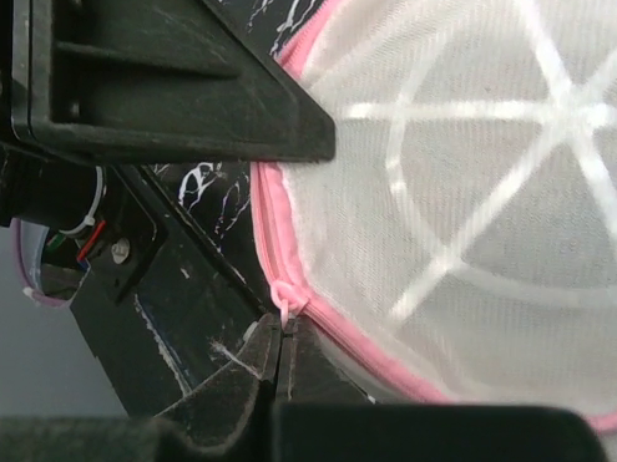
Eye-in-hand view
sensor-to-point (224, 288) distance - 336 millimeters
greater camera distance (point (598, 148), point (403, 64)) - point (403, 64)
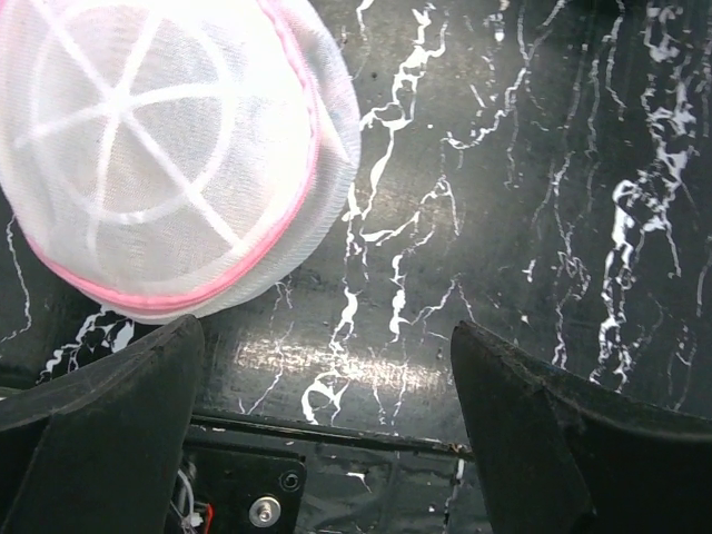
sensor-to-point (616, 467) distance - 65 millimeters
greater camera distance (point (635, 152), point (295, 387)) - point (635, 152)
